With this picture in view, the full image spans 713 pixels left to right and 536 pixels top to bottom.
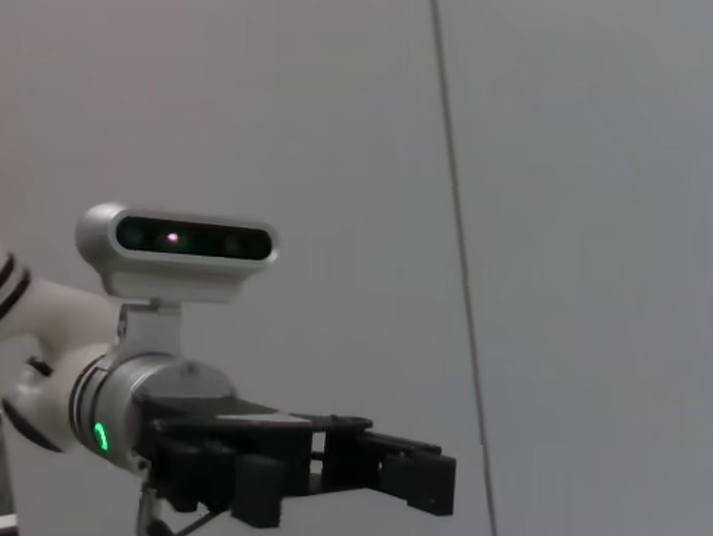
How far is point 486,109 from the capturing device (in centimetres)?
88.8

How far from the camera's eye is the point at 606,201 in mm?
916

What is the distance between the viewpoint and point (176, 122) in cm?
83.1

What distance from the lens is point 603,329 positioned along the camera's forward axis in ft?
3.040

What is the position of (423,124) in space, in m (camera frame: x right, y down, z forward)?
(0.066, -0.142, 0.875)

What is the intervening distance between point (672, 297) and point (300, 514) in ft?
1.472

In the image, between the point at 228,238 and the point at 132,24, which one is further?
the point at 132,24

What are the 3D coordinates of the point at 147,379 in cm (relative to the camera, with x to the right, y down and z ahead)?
(-12.1, 6.5, 52.3)

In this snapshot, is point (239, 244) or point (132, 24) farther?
point (132, 24)

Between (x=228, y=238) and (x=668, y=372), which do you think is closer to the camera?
(x=228, y=238)

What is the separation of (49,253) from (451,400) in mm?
409

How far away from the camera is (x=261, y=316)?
2.823 feet

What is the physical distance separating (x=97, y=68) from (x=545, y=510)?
0.622m

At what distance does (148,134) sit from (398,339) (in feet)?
1.013

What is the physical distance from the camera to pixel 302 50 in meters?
0.846

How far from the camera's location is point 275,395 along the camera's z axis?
86.8cm

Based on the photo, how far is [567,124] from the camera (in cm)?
90.3

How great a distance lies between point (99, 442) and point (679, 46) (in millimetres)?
703

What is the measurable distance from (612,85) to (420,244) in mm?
260

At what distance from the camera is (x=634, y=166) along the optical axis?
91.8 centimetres

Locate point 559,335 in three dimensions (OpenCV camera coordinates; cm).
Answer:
(21.2, 7.1, 92.0)
